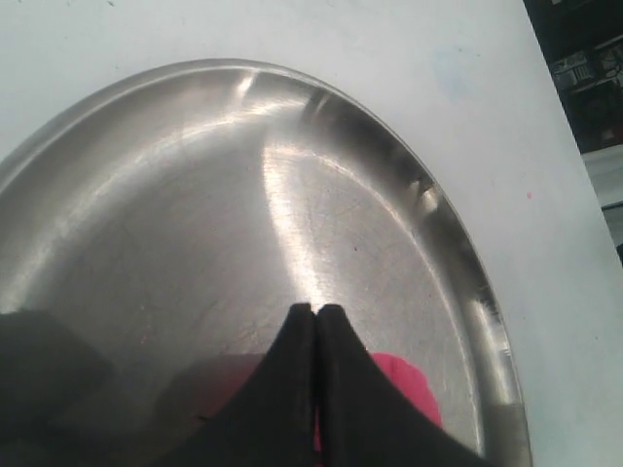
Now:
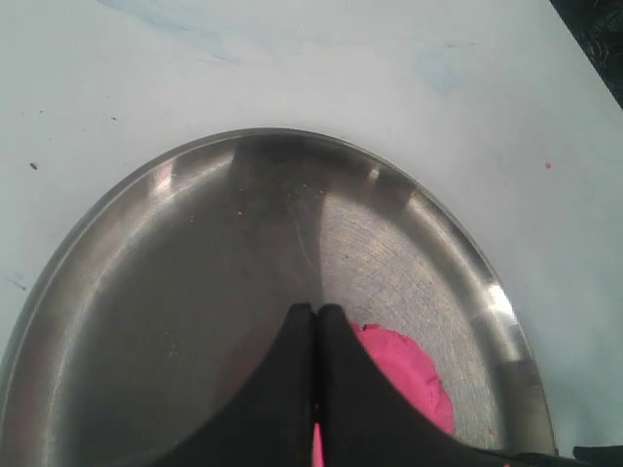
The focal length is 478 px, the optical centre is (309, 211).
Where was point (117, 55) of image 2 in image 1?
out of view
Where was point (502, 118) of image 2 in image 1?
[497, 136]
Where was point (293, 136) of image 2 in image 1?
[321, 89]
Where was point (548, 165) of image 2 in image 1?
[529, 195]
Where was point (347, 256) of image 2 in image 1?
[355, 248]
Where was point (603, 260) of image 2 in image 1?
[564, 300]
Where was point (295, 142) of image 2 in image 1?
[322, 97]
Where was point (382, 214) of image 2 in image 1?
[394, 208]
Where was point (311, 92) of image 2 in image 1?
[334, 48]
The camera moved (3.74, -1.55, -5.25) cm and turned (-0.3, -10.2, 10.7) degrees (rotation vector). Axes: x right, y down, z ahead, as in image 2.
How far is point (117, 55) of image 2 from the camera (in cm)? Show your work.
Match in image 1: out of view, so can't triangulate
Depth by eye: about 22.3 cm
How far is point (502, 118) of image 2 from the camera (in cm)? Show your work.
Match in image 1: (497, 136)
Lens distortion: small
With the camera's turn undone = (497, 136) rotated by (0.3, 10.2, -10.7) degrees = (584, 81)
Disparity in x = 584 - 502 = 82 px
Pixels from centre = 584 - 309 = 275 px
Depth = (focal length * move right - pixels from centre * move ahead) / disparity = (478 * 3.74 - 275 * (-5.25)) / 82 = (1787.72 - (-1443.75)) / 82 = 3231.47 / 82 = 39.4 cm
